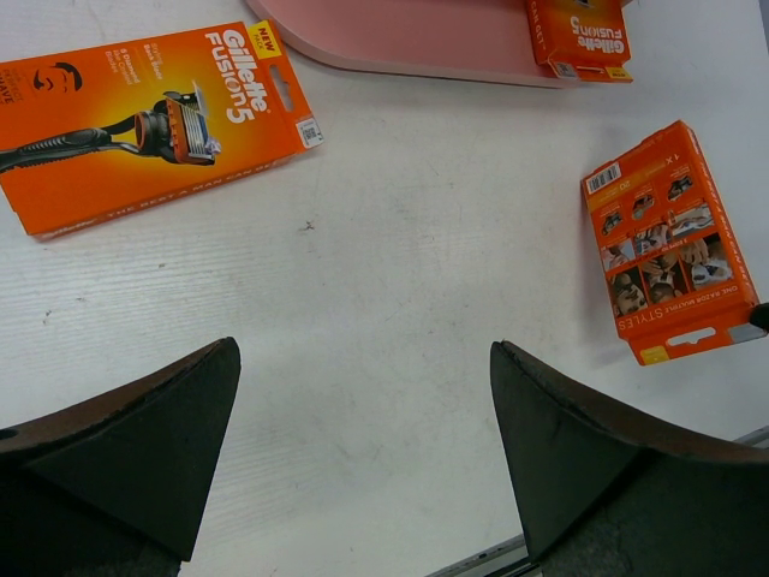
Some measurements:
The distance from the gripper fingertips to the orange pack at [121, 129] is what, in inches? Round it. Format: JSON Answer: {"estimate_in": 10}
